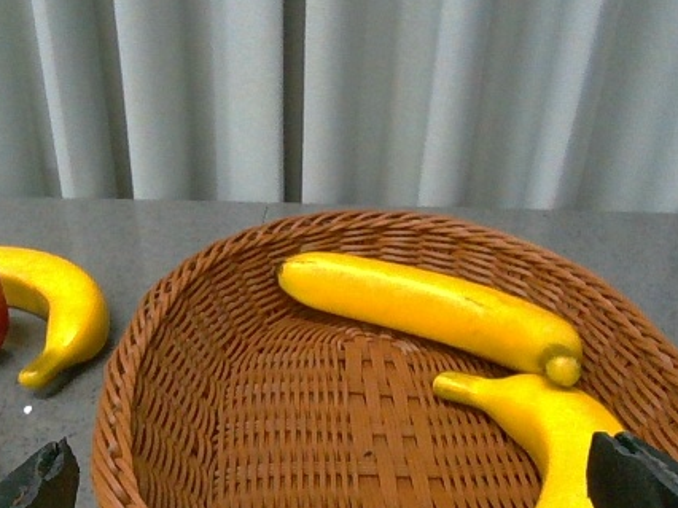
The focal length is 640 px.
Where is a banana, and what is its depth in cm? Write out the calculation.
Pixel: (471, 317)
Edge pixels: (284, 261), (582, 353)
Size in pixels = √((582 - 284)² + (353 - 261)²) = 312 px
Physical size ≈ 17.9 cm
Distance from the camera = focal length × physical size / size in pixels = 640 × 17.9 / 312 = 36.7 cm
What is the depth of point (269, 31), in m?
0.569
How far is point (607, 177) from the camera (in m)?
0.640
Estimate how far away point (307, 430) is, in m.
0.331
